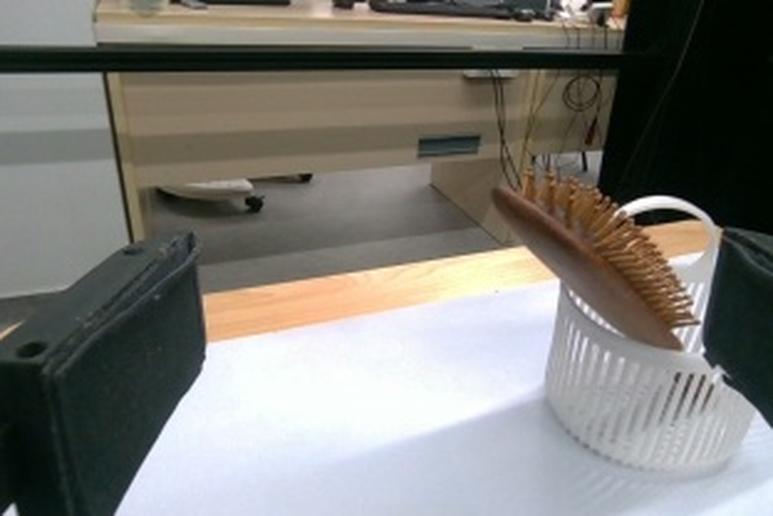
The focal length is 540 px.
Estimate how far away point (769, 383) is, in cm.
8.0
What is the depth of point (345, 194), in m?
2.148
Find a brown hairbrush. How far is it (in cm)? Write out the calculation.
Location: (566, 222)
Endpoints: (525, 179), (673, 326)
Apparent size = √((673 − 525)² + (326 − 179)²) = 209 px
True size ≈ 10.4 cm
Depth = focal length × true size ÷ apparent size = 540 × 10.4 ÷ 209 = 26.9 cm
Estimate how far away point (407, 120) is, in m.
1.554
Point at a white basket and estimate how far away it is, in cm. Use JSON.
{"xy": [640, 398], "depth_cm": 29.7}
